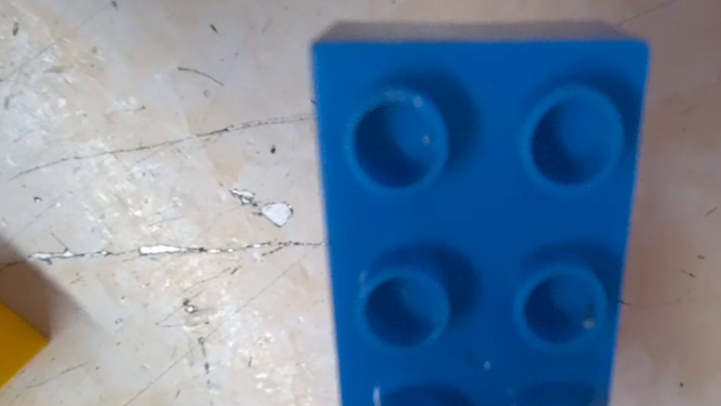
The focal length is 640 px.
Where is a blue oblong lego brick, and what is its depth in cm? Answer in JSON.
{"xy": [477, 230], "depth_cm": 6.6}
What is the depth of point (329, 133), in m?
0.062
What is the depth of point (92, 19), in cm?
14.8
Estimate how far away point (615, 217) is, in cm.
6.6
